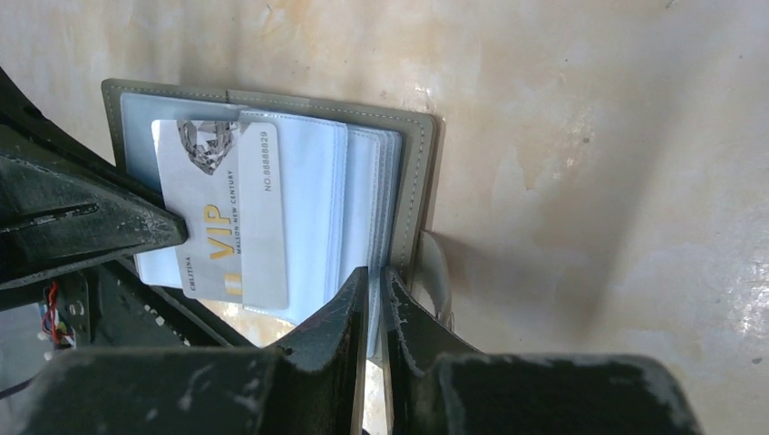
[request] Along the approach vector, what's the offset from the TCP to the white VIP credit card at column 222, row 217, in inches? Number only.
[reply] 1.2
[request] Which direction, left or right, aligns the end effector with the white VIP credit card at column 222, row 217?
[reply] left
